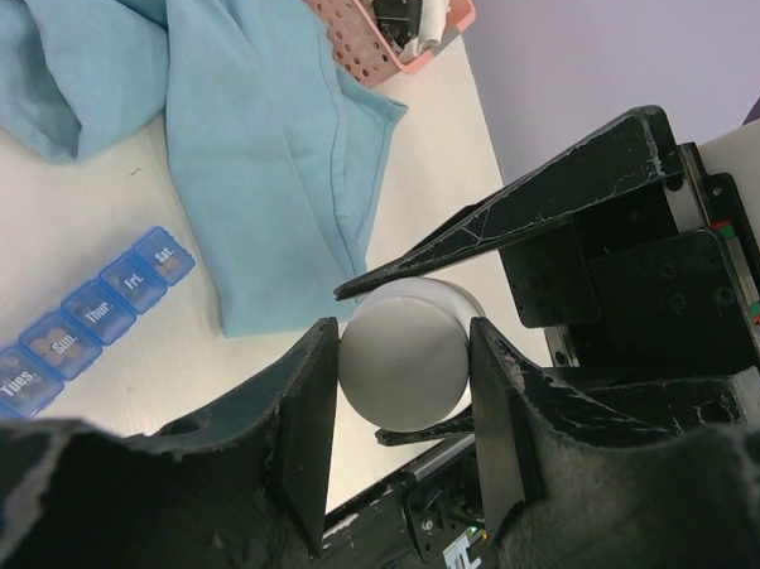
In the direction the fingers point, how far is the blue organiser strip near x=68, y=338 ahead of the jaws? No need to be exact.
8 cm
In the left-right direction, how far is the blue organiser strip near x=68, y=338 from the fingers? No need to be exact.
left 21 cm
